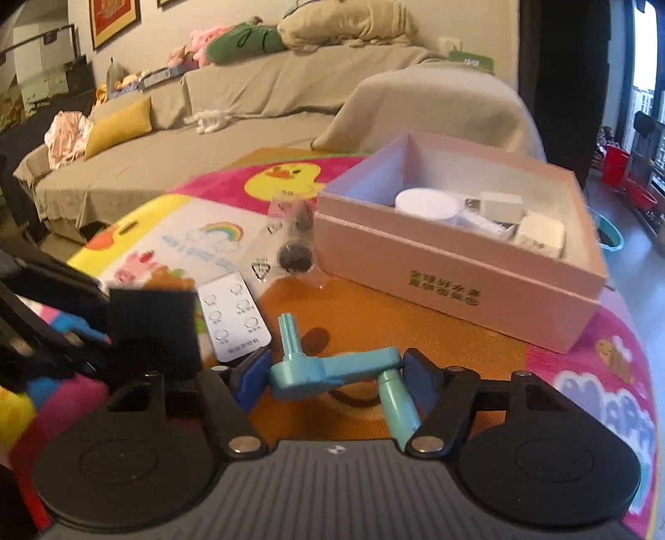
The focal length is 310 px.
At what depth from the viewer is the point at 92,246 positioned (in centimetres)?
31.2

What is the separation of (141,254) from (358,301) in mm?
238

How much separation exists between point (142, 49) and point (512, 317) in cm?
222.7

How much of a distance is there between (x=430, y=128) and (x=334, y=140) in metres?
0.159

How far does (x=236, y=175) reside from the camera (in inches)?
16.45

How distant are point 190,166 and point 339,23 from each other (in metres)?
0.697

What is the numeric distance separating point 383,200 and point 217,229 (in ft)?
0.578

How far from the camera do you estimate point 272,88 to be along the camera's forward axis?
1.019 meters

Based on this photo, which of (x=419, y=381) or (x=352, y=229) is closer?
(x=419, y=381)

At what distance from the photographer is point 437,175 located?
333mm

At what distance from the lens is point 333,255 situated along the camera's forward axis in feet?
0.747

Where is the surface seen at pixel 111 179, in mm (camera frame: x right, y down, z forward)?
(-791, -356, 833)

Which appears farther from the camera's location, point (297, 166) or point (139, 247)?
point (297, 166)

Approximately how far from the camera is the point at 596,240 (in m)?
0.151

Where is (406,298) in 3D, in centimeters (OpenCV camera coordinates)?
(4.9, 1.2, 21.4)

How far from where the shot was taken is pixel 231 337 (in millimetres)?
194

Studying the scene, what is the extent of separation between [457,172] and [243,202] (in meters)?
0.252

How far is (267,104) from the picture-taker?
41.86 inches

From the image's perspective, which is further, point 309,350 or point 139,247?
point 139,247

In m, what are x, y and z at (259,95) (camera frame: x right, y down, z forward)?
(-0.309, -0.740, 1.052)

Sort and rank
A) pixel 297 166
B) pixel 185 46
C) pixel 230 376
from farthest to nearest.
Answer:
pixel 185 46
pixel 297 166
pixel 230 376

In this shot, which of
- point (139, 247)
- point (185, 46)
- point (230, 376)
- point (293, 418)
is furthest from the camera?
point (185, 46)

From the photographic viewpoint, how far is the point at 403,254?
0.193 metres
